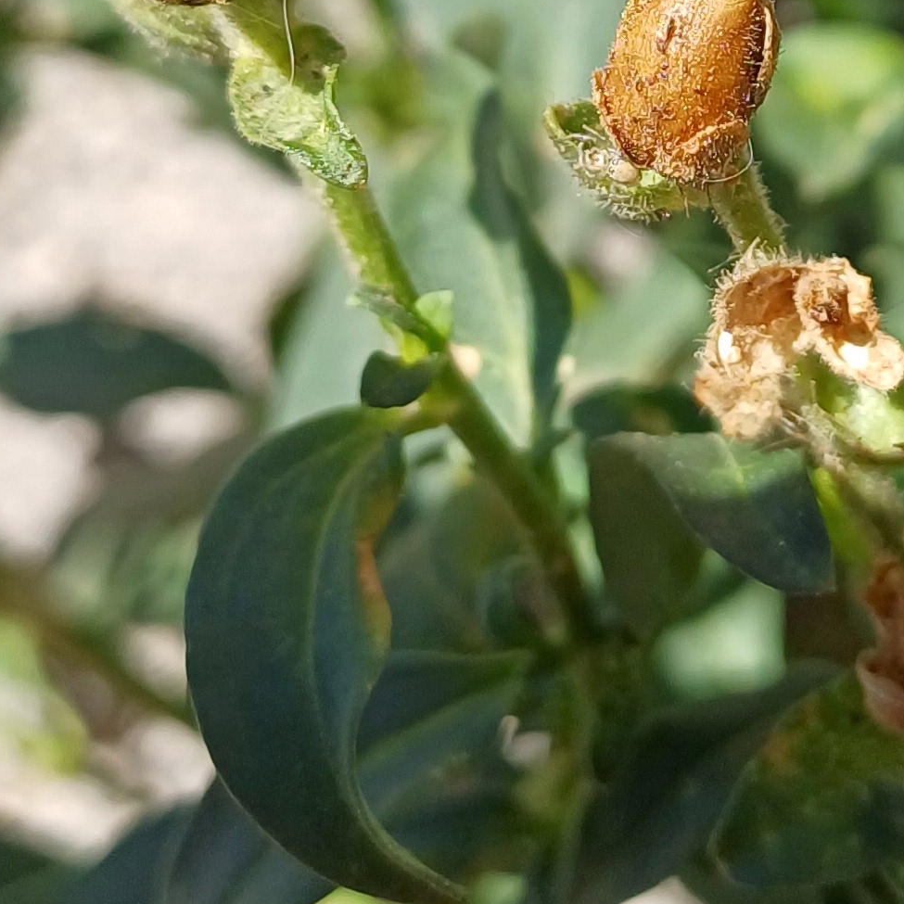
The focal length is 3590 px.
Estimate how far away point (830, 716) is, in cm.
19.8
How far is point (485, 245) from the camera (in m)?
0.217
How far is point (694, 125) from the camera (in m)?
0.168
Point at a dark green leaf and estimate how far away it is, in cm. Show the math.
Location: (301, 642)
Endpoints: (290, 430), (334, 881)
Size in pixels = sqrt((334 - 290)^2 + (881 - 430)^2) = 453 px
Actual size: about 2.3 cm
Depth = focal length * actual size / size in pixels = 3590 * 2.3 / 453 = 18.2 cm
